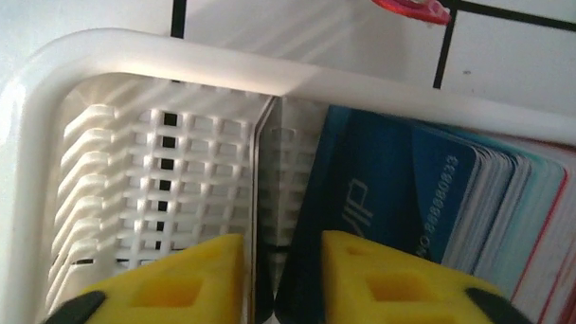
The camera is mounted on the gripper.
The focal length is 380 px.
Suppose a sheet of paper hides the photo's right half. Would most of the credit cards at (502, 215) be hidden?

yes

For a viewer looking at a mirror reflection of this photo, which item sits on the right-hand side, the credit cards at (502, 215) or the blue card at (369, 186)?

the blue card

